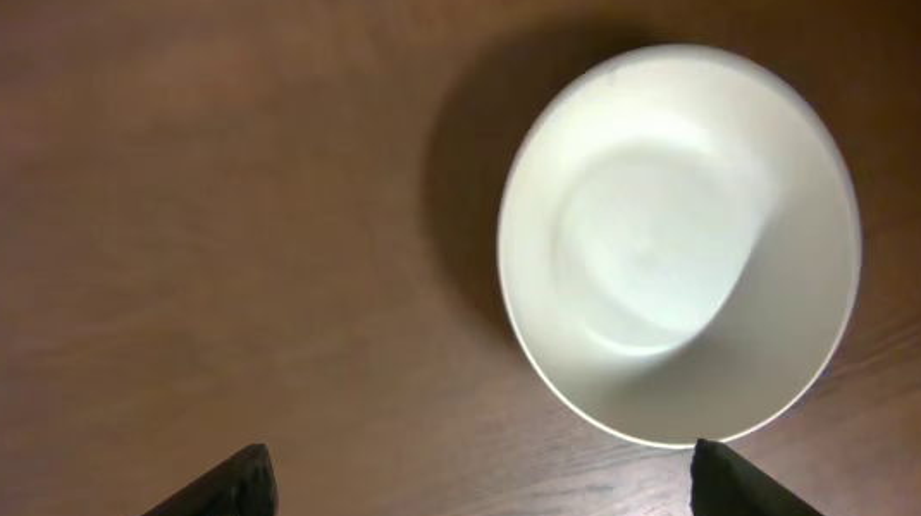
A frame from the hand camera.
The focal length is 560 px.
**Question:** In image terms, is the pale whitish cup seen at <679, 233> left of the end effector?
1. No
2. Yes
**Answer:** 1.

**Question:** How far does the TCP still need to travel forward to reach the level of the pale whitish cup seen at <679, 233>?
1. 24.9 centimetres
2. 14.7 centimetres
**Answer:** 1.

